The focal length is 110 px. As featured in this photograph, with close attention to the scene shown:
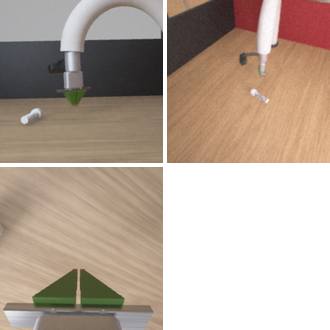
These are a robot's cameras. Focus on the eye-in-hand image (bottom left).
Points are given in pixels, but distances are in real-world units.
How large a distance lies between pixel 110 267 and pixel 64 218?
0.096 meters

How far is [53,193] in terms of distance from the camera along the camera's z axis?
4.62 inches

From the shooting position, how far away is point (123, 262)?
164 mm

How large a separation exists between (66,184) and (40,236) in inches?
2.60

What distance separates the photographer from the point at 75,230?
5.42 inches

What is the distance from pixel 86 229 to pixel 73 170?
6.1cm

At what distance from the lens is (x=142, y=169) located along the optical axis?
4.37 inches

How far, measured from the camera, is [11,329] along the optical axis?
0.238m

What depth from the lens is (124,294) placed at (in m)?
0.198

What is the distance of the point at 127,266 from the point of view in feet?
0.550

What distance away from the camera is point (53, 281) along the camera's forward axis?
0.177 metres

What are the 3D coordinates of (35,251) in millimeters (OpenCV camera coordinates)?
(-62, 4, 149)

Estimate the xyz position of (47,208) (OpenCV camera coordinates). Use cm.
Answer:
(-3.8, -4.4, 12.4)

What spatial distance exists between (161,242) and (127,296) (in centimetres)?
10.8

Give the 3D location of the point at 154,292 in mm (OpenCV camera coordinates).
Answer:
(124, 74, 197)

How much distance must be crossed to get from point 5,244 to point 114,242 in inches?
5.49

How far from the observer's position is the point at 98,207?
126 mm
